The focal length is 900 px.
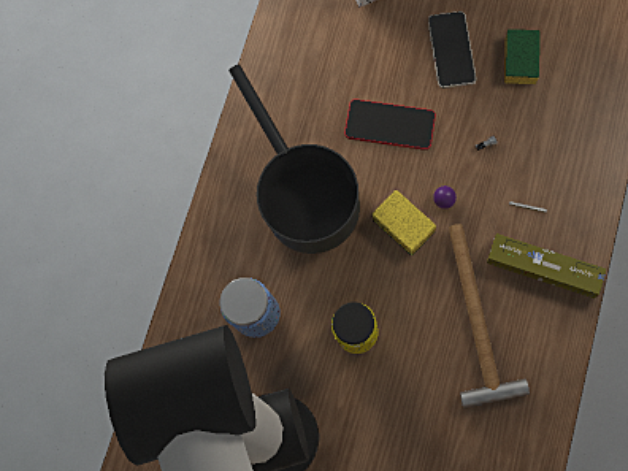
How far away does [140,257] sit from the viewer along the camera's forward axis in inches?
95.35

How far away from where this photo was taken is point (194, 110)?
250.7 cm

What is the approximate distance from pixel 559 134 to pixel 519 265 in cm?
26.4

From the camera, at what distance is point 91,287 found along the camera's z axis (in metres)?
2.415

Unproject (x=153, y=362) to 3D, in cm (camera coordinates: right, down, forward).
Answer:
(-15.3, 12.1, 88.0)

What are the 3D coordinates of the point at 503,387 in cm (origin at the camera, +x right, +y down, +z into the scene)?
(30.9, 24.9, 146.3)

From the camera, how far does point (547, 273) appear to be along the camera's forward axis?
148.6cm

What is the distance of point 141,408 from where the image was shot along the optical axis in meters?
0.861

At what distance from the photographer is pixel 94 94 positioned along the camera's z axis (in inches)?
100.24

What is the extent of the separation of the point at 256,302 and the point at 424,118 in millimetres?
460

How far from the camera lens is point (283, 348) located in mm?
1540

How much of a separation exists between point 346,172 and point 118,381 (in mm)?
768

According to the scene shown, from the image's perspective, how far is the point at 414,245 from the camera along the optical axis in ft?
4.990

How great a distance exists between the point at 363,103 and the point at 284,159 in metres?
0.189

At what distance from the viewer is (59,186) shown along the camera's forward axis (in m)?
2.491

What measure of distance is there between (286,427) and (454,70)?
0.723 meters

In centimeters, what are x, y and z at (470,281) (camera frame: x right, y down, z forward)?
(26.3, 7.8, 150.9)
